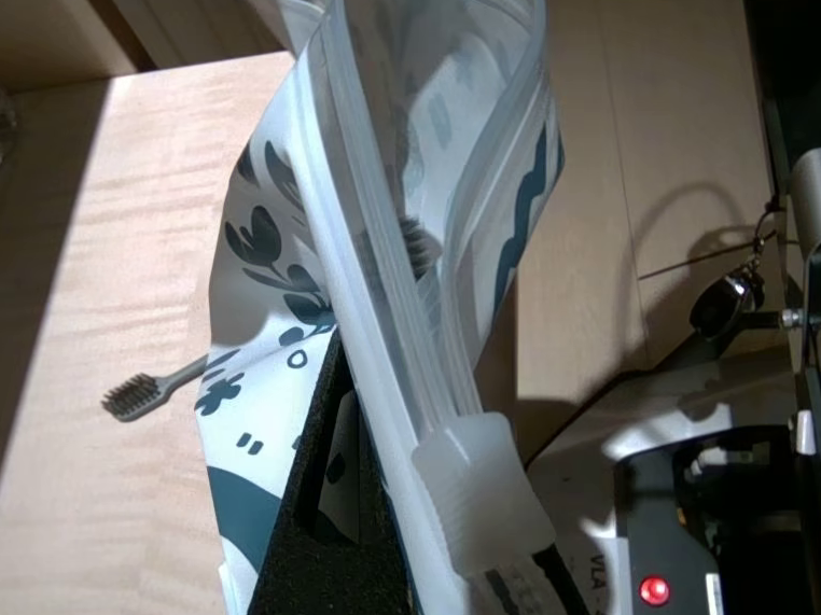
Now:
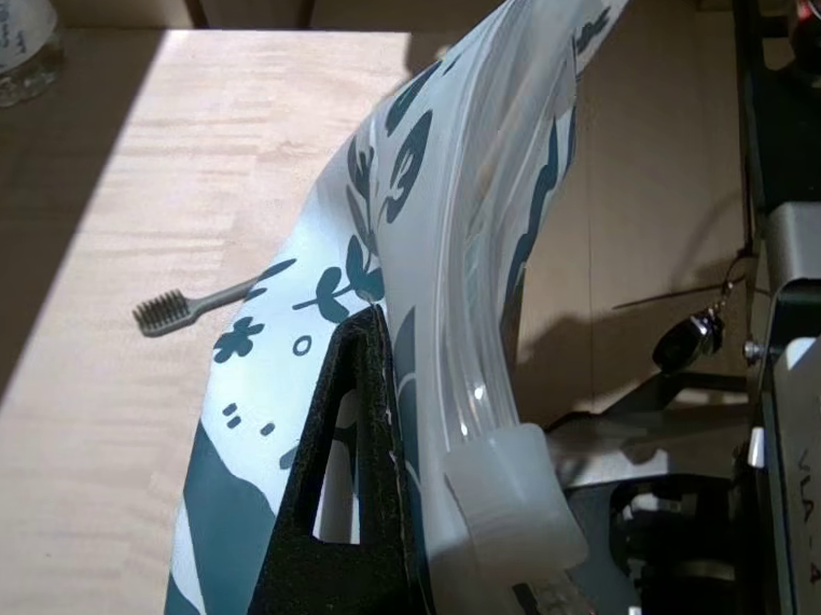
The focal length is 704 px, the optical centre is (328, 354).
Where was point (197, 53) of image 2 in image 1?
[143, 99]
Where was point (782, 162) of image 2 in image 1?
[802, 105]
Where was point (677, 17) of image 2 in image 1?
out of view
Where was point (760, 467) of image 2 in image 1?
[811, 455]
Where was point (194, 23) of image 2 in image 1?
[137, 67]
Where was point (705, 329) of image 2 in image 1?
[742, 287]
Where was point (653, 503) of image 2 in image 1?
[721, 457]
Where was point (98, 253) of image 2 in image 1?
[67, 335]
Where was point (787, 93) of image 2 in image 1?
[799, 25]
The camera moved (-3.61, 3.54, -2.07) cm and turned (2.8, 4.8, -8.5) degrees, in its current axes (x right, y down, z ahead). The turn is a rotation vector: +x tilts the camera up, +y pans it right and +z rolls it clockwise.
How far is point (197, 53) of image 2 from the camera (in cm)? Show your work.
Match in image 1: (143, 99)
Lens distortion: small
Corrected for the turn = (143, 99) rotated by (-2.8, -4.8, 8.5) degrees = (120, 103)
Disparity in x = 120 - 197 = -77 px
Pixels from centre = 120 - 328 = -208 px
Depth = (focal length * move right - pixels from centre * move ahead) / disparity = (704 * (-3.61) - (-208) * (-2.07)) / (-77) = (-2541.44 - 430.56) / (-77) = -2972 / (-77) = 38.6 cm
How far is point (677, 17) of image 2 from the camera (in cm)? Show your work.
Match in image 1: out of view, so can't triangulate
Depth by eye ≈ 140.6 cm
